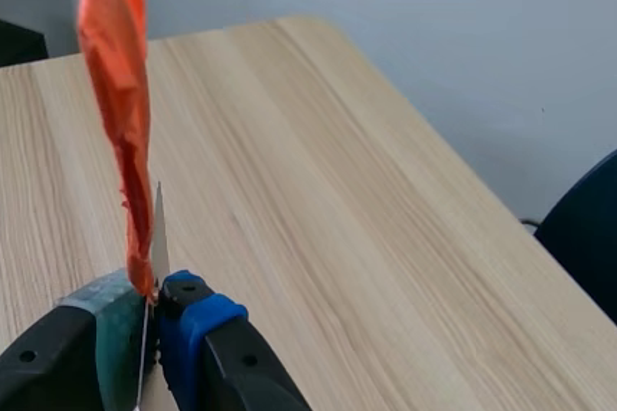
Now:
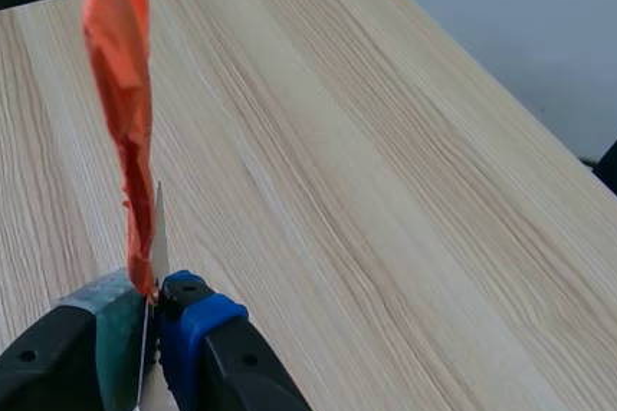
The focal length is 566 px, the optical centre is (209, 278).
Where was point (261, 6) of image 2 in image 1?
[251, 74]
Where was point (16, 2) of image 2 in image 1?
[29, 54]
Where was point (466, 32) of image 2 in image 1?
[434, 102]
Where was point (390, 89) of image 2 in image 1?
[360, 152]
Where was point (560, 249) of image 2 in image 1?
[499, 295]
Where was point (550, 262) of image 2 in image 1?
[490, 306]
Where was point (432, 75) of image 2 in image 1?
[397, 142]
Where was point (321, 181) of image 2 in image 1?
[298, 229]
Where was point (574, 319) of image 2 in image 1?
[508, 355]
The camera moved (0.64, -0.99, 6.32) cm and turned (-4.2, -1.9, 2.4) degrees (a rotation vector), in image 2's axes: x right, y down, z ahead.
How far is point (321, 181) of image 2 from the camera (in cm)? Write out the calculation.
In image 1: (298, 229)
Lens distortion: small
Without the rotation = (298, 229) rotated by (4.2, 1.9, -2.4) degrees = (315, 182)
Disparity in x = 315 - 321 = -6 px, too small to triangulate
Estimated depth ≈ 46.5 cm
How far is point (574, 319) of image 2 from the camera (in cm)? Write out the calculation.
In image 1: (508, 355)
Lens distortion: too large to triangulate
Estimated depth ≈ 38.7 cm
